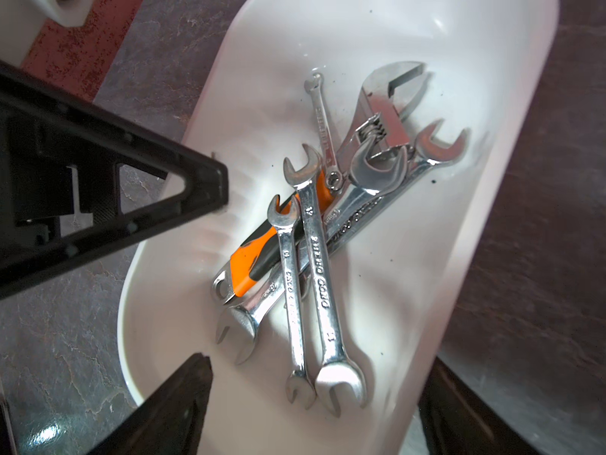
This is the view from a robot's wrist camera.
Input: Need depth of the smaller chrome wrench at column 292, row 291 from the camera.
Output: It's 159 mm away.
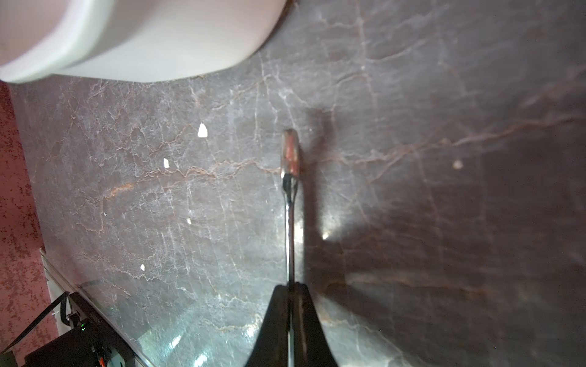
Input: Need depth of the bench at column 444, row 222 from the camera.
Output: It's 72 mm away.
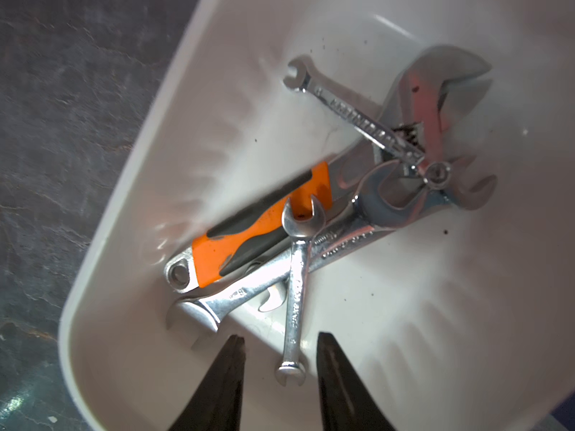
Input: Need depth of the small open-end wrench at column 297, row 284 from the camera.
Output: It's 146 mm away.
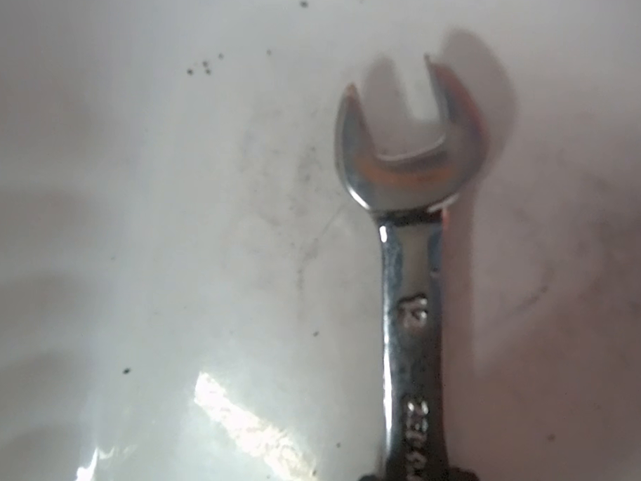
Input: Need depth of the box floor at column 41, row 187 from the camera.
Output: It's 102 mm away.
